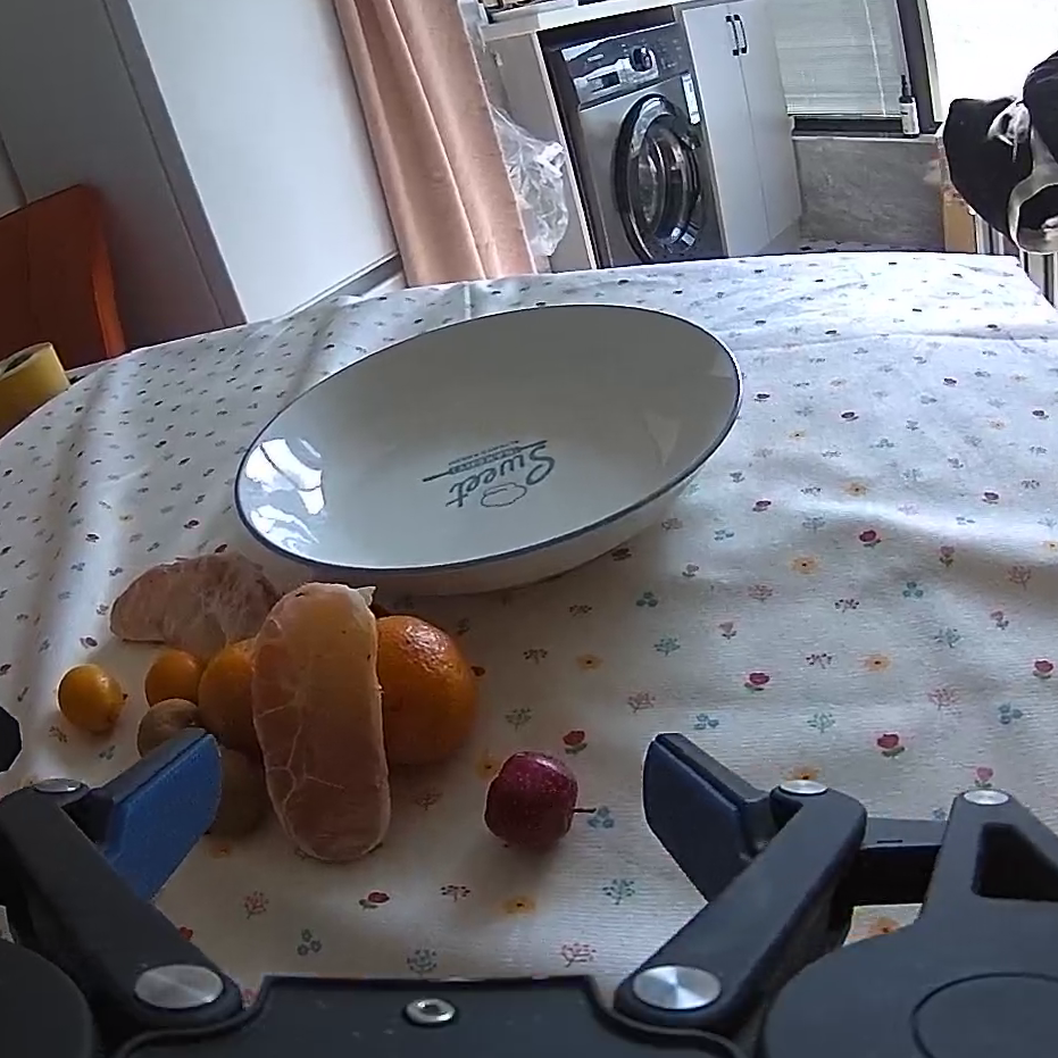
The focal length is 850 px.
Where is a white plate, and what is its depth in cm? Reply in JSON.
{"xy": [490, 452], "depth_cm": 37.4}
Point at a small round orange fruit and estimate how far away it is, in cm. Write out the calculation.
Position in the image: (426, 683)
Opposite edges: (420, 620), (435, 762)
Size in the image = sqrt((435 - 420)^2 + (762 - 620)^2) = 143 px
Physical size: about 4.0 cm
Depth = focal length * physical size / size in the image = 850 * 4.0 / 143 = 23.8 cm
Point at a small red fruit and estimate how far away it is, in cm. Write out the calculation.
Position in the image: (533, 791)
Opposite edges: (489, 790), (575, 809)
Size in the image = sqrt((575 - 489)^2 + (809 - 790)^2) = 88 px
Physical size: about 2.2 cm
Depth = focal length * physical size / size in the image = 850 * 2.2 / 88 = 21.3 cm
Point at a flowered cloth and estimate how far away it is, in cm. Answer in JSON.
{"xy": [938, 571], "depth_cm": 23.9}
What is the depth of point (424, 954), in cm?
18.7
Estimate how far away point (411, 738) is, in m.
0.230
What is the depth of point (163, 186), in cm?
107.8
